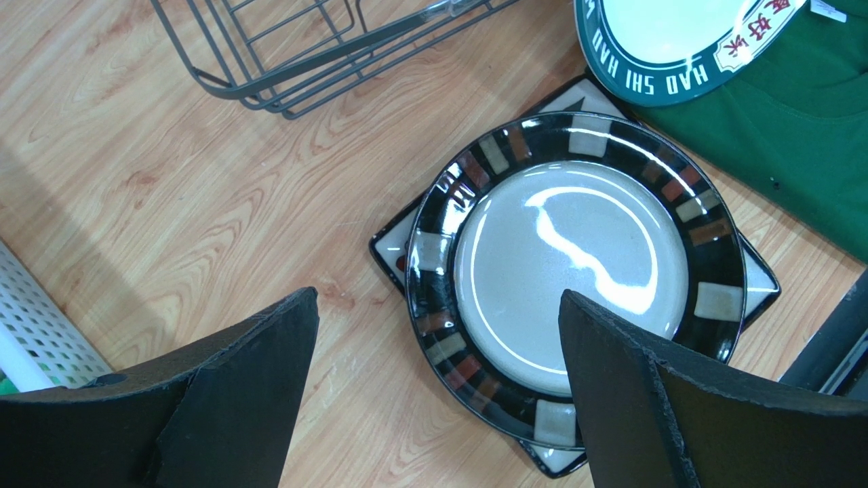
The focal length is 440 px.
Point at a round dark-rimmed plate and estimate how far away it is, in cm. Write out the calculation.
Pixel: (588, 151)
Edge pixels: (425, 354), (711, 185)
Size in the image = √((711 - 425)² + (354 - 185)²) = 332 px
Actual size ≈ 22.2 cm
Distance from the camera = focal length · actual size / size in the image = 440 · 22.2 / 332 = 29.4 cm
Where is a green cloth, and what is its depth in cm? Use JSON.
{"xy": [776, 127], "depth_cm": 30.3}
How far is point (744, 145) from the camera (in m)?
0.303
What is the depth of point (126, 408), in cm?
5.8
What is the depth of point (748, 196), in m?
0.328
